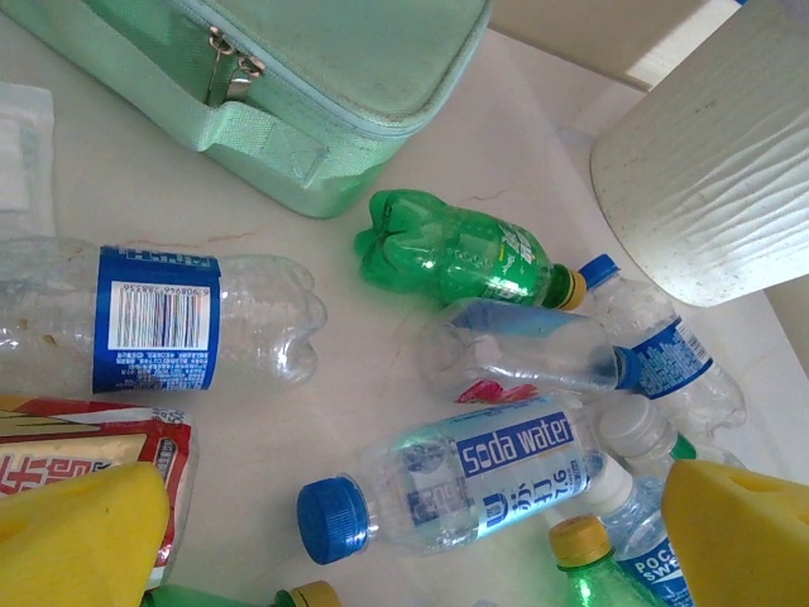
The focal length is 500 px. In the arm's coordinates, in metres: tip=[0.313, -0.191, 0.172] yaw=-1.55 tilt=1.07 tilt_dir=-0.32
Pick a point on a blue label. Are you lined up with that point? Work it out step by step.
Blue label: at (152, 316)
Going straight down, the gripper lands at: (222, 545)
Error right in the picture ≈ -0.050 m
Error up in the picture ≈ 0.068 m
Picture right, in the arm's axes = (cos(yaw), sin(yaw)) = (cos(-1.55), sin(-1.55)) = (0.021, -1.000)
Picture up, in the arm's axes = (-sin(yaw), cos(yaw)) = (1.000, 0.021)
Move = error right * picture right + error up * picture up = -0.050 * (0.021, -1.000) + 0.068 * (1.000, 0.021) = (0.067, 0.051) m
Target = tip + move = (0.313, -0.191) + (0.067, 0.051) = (0.380, -0.140) m
Length of the move = sqrt(0.067^2 + 0.051^2) = 0.084 m
Lined up (within 0.02 m)? 0.084 >= 0.02, so no
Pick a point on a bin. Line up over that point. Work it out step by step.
Bin: at (721, 177)
Going straight down, the gripper lands at: (222, 545)
Error right in the picture ≈ 0.319 m
Error up in the picture ≈ 0.271 m
Picture right, in the arm's axes = (cos(yaw), sin(yaw)) = (cos(-1.55), sin(-1.55)) = (0.021, -1.000)
Picture up, in the arm's axes = (-sin(yaw), cos(yaw)) = (1.000, 0.021)
Move = error right * picture right + error up * picture up = 0.319 * (0.021, -1.000) + 0.271 * (1.000, 0.021) = (0.278, -0.313) m
Target = tip + move = (0.313, -0.191) + (0.278, -0.313) = (0.591, -0.504) m
Length of the move = sqrt(0.278^2 + (-0.313)^2) = 0.419 m
Lined up to begin with (within 0.02 m)? 0.419 >= 0.02, so no
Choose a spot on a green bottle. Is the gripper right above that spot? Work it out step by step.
Green bottle: at (462, 253)
Going straight down, the gripper lands at: (222, 545)
Error right in the picture ≈ 0.093 m
Error up in the picture ≈ 0.149 m
Picture right, in the arm's axes = (cos(yaw), sin(yaw)) = (cos(-1.55), sin(-1.55)) = (0.021, -1.000)
Picture up, in the arm's axes = (-sin(yaw), cos(yaw)) = (1.000, 0.021)
Move = error right * picture right + error up * picture up = 0.093 * (0.021, -1.000) + 0.149 * (1.000, 0.021) = (0.151, -0.090) m
Target = tip + move = (0.313, -0.191) + (0.151, -0.090) = (0.464, -0.281) m
Length of the move = sqrt(0.151^2 + (-0.090)^2) = 0.176 m
Lined up (within 0.02 m)? 0.176 >= 0.02, so no
